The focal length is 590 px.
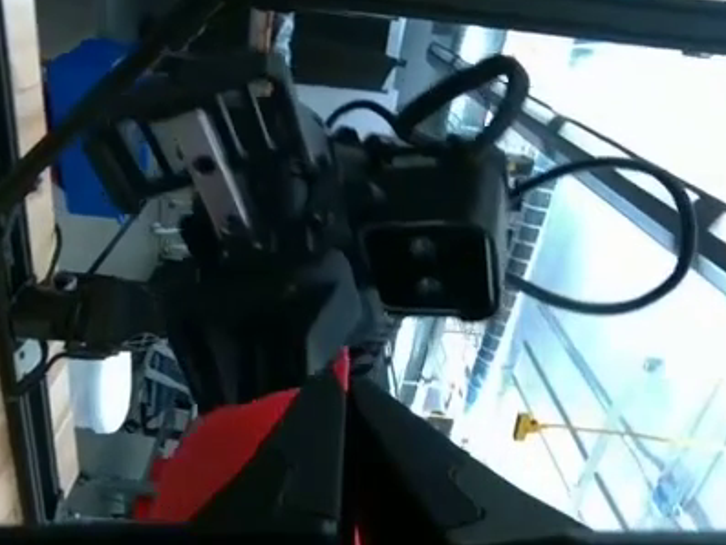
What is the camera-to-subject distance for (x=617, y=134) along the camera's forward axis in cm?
258.6

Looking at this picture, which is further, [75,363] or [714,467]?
[714,467]

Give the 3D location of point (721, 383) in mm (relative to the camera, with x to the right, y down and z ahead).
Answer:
(1544, 487, 2751)

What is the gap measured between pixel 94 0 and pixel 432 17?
2.049 meters

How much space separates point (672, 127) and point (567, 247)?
5.499 feet

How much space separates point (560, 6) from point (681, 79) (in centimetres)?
272.9

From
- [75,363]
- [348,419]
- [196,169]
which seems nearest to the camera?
[348,419]

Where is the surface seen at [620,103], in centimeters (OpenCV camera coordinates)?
(118.0, -78.1, 294.2)

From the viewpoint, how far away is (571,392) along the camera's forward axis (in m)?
3.982

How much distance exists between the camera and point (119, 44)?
191.2cm

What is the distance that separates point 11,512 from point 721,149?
238.2 centimetres

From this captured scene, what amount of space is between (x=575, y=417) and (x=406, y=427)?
13.607ft

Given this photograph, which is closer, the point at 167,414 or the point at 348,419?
the point at 348,419

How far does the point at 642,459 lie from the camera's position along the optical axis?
324.2 centimetres

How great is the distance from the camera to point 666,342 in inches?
123.97

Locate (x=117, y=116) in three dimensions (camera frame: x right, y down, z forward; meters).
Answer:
(-0.062, -0.039, 0.143)

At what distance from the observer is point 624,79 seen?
3120 mm

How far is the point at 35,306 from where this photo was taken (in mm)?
597

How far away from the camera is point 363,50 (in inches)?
166.32

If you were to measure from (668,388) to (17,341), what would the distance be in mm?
3152

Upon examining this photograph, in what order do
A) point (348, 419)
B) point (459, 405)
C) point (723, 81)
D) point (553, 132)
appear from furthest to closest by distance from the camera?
1. point (459, 405)
2. point (553, 132)
3. point (723, 81)
4. point (348, 419)

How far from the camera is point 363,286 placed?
0.694 feet

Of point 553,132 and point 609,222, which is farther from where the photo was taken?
point 609,222
